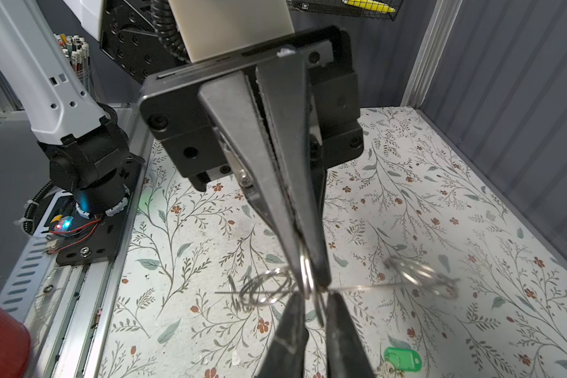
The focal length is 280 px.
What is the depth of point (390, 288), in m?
0.419
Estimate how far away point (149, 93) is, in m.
0.113
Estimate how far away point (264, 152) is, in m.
0.097
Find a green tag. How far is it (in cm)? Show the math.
Position in the image: (406, 360)
Opposite edges: (383, 357), (421, 362)
Span in pixels = √((421 − 383)² + (362 − 357)²) = 38 px
True span ≈ 5.0 cm
Distance = focal length × true span / span in pixels = 280 × 5.0 / 38 = 36.8 cm
